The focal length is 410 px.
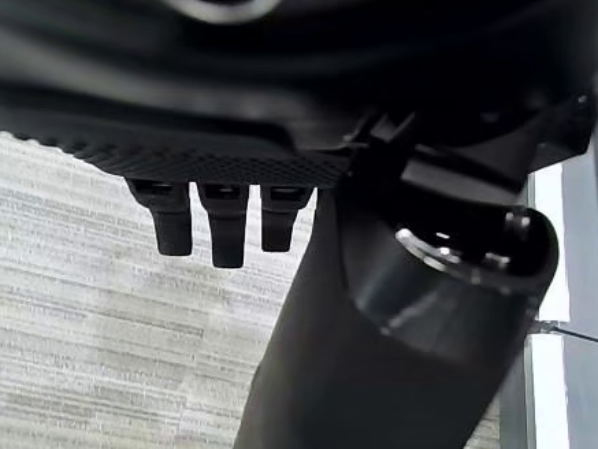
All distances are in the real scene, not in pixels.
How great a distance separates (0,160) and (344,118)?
710 millimetres

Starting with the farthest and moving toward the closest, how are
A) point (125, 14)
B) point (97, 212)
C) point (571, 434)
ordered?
point (97, 212) → point (571, 434) → point (125, 14)

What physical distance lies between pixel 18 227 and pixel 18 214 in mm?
21

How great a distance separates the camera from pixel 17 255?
1.866ft

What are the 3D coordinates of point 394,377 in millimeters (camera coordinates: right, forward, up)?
(15, 66, -25)

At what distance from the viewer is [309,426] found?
0.074m

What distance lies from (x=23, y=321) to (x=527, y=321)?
643 mm

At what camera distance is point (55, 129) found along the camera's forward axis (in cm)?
6.3

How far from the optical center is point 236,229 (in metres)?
0.163

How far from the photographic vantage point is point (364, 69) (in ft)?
0.181

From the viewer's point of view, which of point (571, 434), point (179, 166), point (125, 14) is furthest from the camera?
point (571, 434)

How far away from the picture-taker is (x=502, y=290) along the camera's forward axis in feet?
0.201

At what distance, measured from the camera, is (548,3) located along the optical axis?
0.169 feet

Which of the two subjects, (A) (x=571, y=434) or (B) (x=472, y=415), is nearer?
(B) (x=472, y=415)

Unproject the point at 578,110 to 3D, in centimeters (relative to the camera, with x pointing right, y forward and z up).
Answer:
(4.1, 6.5, 1.7)

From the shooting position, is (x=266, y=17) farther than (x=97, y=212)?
No

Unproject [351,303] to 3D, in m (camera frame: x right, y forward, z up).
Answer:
(0.008, 0.065, -0.013)

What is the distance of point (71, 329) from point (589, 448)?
0.671 m

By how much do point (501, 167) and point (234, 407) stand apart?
1.858ft

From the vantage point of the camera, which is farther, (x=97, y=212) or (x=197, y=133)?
(x=97, y=212)

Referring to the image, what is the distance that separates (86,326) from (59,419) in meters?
0.123

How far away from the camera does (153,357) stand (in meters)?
0.557

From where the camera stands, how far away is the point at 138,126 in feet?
0.204
